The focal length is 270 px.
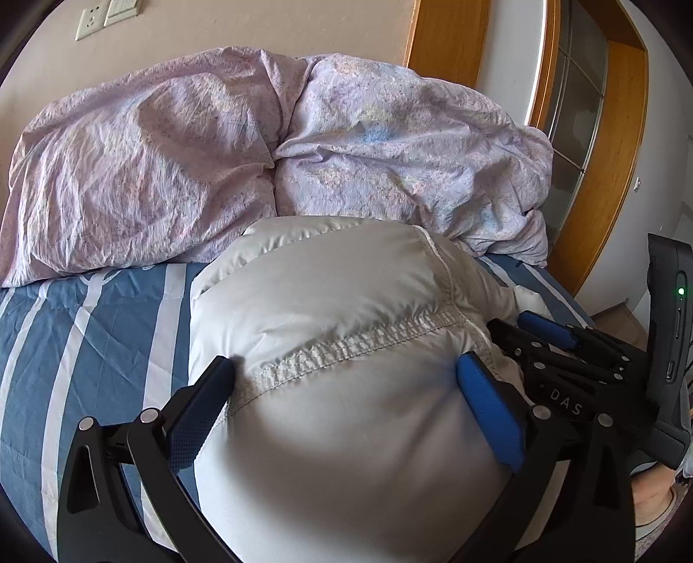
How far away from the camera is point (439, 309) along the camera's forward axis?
0.119 metres

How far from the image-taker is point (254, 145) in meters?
0.302

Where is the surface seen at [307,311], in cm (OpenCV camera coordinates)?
(-1.6, 1.2, 10.8)

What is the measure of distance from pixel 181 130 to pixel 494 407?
1.277 feet

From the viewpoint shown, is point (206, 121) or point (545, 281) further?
point (545, 281)

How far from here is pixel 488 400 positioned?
3.15 inches

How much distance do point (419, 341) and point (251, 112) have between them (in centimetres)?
32.7

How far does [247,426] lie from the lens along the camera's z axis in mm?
91

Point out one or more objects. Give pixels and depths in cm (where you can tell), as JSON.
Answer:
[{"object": "socket", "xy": [90, 24]}, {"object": "crumpled lilac duvet", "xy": [277, 164], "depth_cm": 35.0}]

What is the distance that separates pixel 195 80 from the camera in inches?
9.29

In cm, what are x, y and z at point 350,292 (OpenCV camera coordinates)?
(0.2, 0.5, 11.3)

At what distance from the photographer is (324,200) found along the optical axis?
0.327 metres

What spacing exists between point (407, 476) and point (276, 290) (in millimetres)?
95

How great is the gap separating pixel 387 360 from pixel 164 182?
0.981 ft

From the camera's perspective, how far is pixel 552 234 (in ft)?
3.866

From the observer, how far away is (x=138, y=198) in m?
0.231

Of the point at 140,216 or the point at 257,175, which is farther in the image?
the point at 257,175

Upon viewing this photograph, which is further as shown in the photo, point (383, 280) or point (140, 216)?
point (140, 216)
